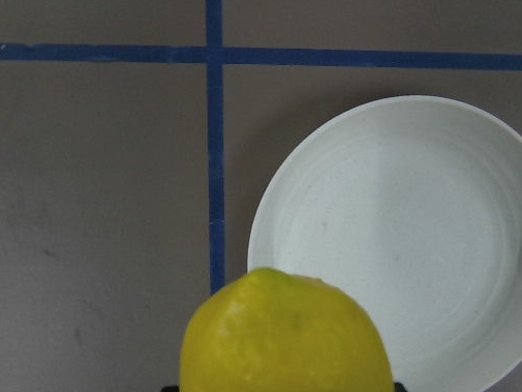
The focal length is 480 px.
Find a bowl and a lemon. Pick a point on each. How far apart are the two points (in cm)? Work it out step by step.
Bowl: pixel (413, 203), depth ≈ 31.2 cm
Lemon: pixel (287, 389), depth ≈ 12.4 cm
Difference across the image ≈ 11.6 cm
Depth difference = 31.2 − 12.4 = 18.8 cm
Distance = √(difference across the image² + depth difference²) = √(11.6² + 18.8²) = 22.1 cm
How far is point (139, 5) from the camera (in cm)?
28.7
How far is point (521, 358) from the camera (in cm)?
31.0
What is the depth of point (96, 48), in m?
0.290
